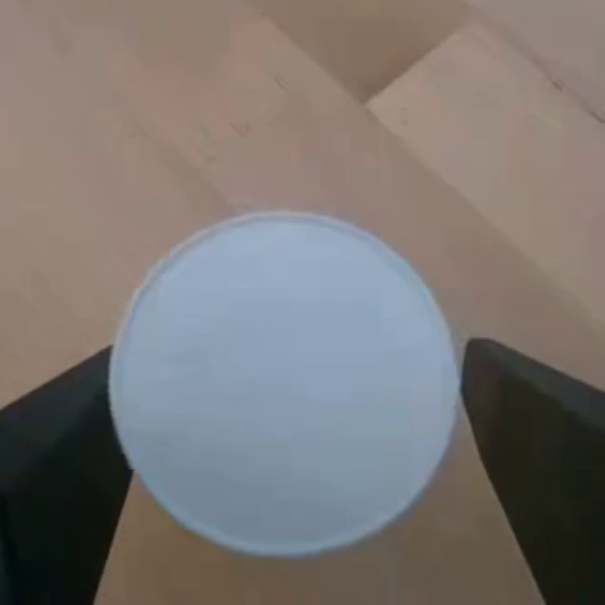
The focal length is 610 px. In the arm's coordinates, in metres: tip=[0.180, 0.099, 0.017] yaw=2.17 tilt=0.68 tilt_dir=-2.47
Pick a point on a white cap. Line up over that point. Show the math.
White cap: pixel (285, 376)
Going straight down, the gripper lands at: (318, 368)
Offset right in the image ~ -0.006 m
Offset up in the image ~ -0.005 m
Image right, in the arm's axes = (cos(yaw), sin(yaw)) = (cos(2.17), sin(2.17)) = (-0.564, 0.826)
Image up, in the arm's axes = (-sin(yaw), cos(yaw)) = (-0.826, -0.564)
Move = offset right * image right + offset up * image up = -0.006 * (-0.564, 0.826) + (-0.005) * (-0.826, -0.564) = (0.008, -0.002) m
Goal = tip + move = (0.180, 0.099) + (0.008, -0.002) = (0.188, 0.097) m
Length of the move = sqrt(0.008**2 + (-0.002)**2) = 0.008 m
Lined up already (within 0.02 m)? 0.008 < 0.02, so yes
